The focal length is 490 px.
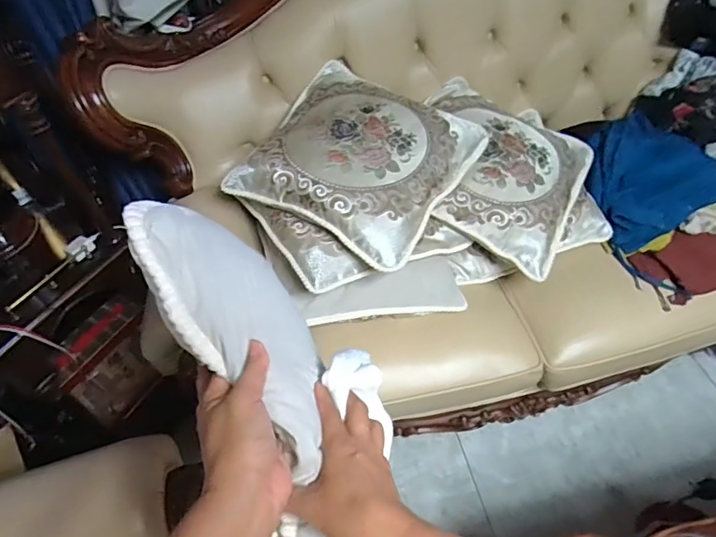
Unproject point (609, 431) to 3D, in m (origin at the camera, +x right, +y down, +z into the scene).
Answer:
(0.738, 0.481, 1.474)

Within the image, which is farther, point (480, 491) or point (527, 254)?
point (480, 491)

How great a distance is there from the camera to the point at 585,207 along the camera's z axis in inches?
47.22

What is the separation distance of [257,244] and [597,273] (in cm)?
82.2

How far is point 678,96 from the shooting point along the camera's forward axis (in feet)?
4.33

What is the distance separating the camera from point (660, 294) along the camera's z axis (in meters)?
1.15

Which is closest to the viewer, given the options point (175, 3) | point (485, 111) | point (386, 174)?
point (386, 174)

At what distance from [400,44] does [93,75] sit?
72.3cm

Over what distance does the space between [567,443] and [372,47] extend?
121.9 centimetres

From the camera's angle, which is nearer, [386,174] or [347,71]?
[386,174]

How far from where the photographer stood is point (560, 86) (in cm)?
138.7

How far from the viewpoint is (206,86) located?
3.856 ft

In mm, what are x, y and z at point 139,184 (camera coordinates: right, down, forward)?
(-617, -237, 1355)

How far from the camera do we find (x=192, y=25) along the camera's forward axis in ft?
3.84

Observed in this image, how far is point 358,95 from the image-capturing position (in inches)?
44.32

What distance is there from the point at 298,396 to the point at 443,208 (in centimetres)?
77.7

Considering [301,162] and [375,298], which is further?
[375,298]

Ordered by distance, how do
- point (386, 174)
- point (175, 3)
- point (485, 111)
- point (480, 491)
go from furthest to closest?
point (480, 491)
point (485, 111)
point (175, 3)
point (386, 174)

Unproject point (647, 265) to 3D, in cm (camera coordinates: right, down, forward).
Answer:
(68.5, -0.7, 118.7)

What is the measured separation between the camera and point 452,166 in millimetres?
1079

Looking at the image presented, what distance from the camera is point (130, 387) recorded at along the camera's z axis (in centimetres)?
138.8

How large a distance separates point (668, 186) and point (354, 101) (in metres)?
0.78

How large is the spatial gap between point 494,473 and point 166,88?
1.35 meters
